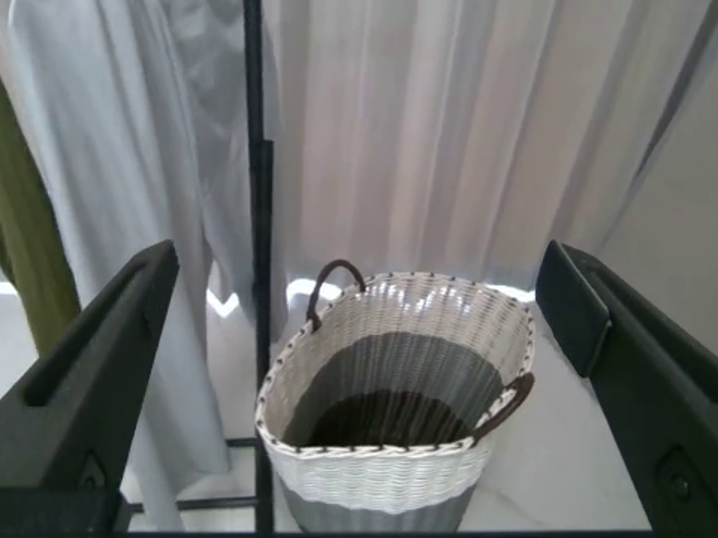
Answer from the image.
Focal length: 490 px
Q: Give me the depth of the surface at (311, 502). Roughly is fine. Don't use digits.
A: sixty-seven centimetres
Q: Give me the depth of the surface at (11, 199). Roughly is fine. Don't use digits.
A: forty-four centimetres
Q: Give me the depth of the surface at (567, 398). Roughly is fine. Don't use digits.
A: one hundred thirty-three centimetres
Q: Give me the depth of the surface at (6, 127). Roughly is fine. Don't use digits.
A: forty-two centimetres
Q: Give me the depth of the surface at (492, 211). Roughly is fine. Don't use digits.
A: one hundred sixty-one centimetres
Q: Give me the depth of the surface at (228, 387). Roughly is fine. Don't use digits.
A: one hundred twenty-three centimetres
